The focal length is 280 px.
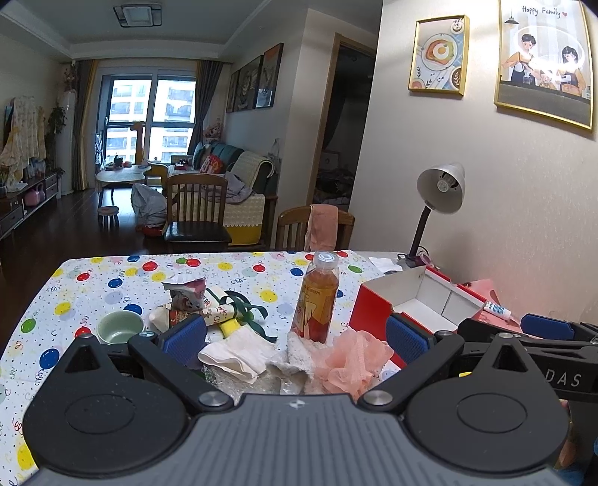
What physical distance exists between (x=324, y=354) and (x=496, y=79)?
1.043m

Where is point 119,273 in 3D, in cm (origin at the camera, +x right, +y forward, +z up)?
(-47.3, 63.9, -6.4)

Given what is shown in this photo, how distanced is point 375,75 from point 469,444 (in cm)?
159.0

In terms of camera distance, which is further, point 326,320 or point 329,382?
point 326,320

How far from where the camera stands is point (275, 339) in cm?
53.4

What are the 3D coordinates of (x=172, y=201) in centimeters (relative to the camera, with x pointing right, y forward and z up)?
(-91.9, 191.7, 35.3)

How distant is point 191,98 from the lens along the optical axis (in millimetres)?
4209

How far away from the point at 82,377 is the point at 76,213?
3.999 metres

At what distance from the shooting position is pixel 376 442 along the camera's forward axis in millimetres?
44

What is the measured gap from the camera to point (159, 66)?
3615 millimetres

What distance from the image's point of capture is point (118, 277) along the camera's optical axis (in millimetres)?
622

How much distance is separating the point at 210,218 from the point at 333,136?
3.624 m

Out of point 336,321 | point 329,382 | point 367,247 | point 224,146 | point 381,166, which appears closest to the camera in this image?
point 329,382

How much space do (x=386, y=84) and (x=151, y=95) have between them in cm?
439.1

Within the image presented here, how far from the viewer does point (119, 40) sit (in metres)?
2.731

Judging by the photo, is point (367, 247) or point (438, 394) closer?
point (438, 394)

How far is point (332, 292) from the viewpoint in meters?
0.486

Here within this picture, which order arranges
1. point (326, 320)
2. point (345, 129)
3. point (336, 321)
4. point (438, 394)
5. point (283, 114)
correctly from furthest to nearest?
1. point (345, 129)
2. point (283, 114)
3. point (336, 321)
4. point (326, 320)
5. point (438, 394)

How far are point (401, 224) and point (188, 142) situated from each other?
446.1 centimetres

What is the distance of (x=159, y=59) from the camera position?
139.14 inches

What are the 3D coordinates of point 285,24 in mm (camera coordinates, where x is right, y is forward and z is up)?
(-114, 2109, 2221)

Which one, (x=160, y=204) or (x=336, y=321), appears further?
(x=160, y=204)

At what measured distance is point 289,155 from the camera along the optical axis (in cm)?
232.1
